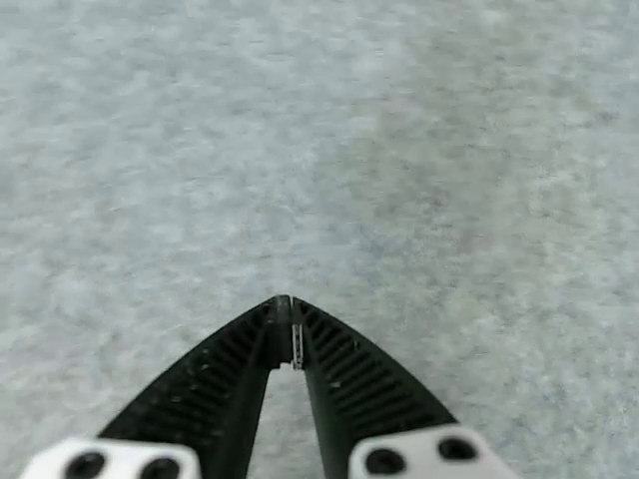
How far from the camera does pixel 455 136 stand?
0.240 m

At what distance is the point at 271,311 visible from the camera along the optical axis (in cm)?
12.5

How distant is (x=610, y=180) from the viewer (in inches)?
9.79

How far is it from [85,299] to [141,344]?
34mm

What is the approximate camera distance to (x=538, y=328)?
0.791 ft

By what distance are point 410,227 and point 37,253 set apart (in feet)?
0.599

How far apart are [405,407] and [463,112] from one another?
19.2 cm

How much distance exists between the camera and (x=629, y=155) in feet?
0.821

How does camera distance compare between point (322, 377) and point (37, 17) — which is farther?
point (37, 17)

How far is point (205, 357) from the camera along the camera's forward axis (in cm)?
10.3

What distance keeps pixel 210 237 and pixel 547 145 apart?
18.5cm

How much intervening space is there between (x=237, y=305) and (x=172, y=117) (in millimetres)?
98

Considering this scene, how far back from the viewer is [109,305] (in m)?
0.218

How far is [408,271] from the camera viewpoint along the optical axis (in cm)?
23.4

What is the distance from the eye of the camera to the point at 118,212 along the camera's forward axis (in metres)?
0.219

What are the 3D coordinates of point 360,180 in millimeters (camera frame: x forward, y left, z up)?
(233, -27, 28)

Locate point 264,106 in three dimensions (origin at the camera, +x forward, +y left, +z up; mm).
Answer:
(228, 22, 64)

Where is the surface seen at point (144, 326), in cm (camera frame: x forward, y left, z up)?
(22.0, 7.9, -4.5)

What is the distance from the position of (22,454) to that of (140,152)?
0.152m

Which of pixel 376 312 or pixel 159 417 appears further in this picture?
pixel 376 312
